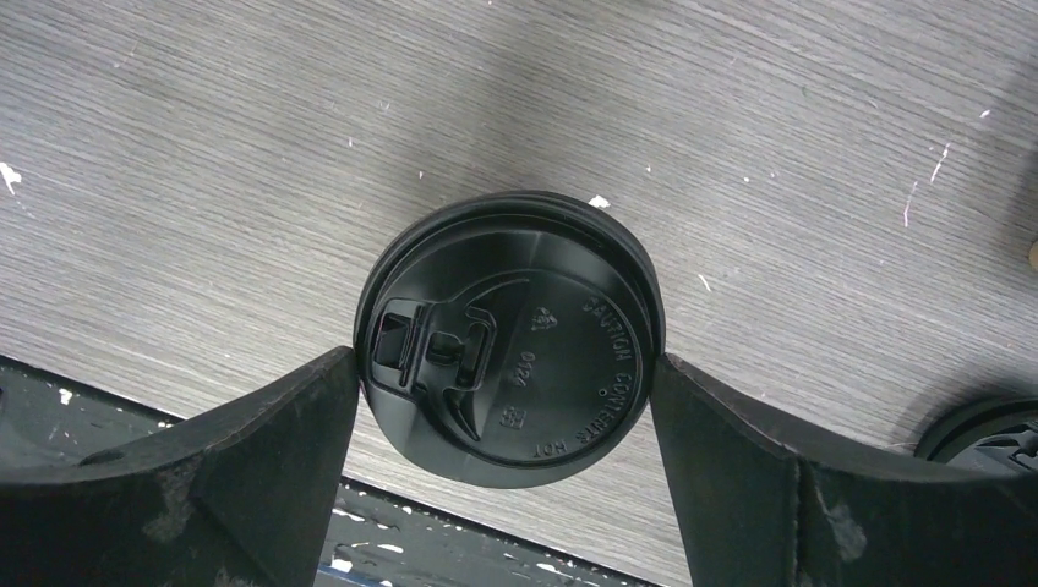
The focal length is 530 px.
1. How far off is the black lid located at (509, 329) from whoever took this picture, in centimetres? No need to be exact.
About 14 centimetres from the camera.
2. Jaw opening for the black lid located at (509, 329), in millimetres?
I'd estimate 85 millimetres.
